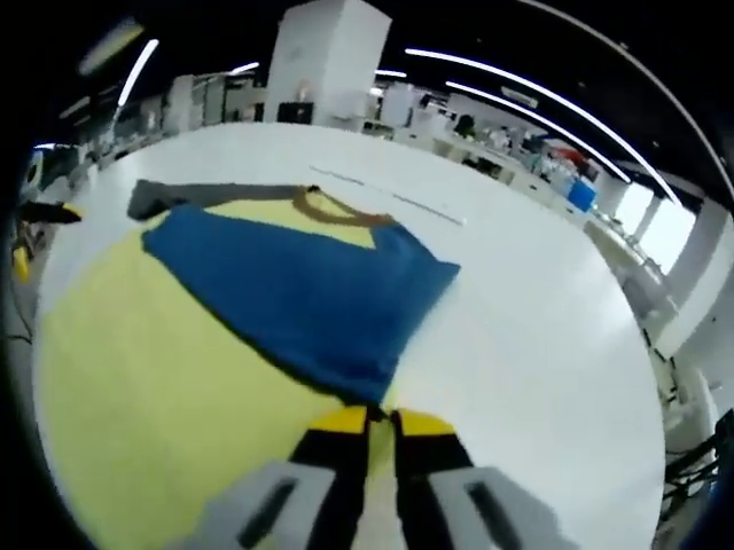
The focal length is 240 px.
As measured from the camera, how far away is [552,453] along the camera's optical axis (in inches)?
4.27

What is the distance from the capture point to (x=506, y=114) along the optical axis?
4.426 m

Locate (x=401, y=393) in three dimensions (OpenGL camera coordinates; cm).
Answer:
(1.5, -5.8, -13.4)

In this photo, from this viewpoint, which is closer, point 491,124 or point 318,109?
point 318,109

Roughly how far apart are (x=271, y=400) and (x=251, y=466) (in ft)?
0.131

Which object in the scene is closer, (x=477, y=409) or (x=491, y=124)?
(x=477, y=409)

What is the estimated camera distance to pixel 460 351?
16.5 centimetres

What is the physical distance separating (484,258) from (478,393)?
0.184m

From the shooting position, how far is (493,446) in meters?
0.114

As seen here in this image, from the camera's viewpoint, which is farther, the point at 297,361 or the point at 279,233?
the point at 279,233

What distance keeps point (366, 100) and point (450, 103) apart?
4967mm

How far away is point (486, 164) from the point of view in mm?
4023

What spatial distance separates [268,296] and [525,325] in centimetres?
22.5

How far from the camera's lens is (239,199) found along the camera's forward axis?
26.3cm

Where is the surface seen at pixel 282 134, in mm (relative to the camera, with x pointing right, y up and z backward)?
(-354, 603, -707)

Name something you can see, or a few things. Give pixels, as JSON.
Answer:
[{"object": "garment", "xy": [149, 378]}]

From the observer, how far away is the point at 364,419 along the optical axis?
9.2 centimetres

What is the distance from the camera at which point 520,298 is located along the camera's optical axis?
23.0cm
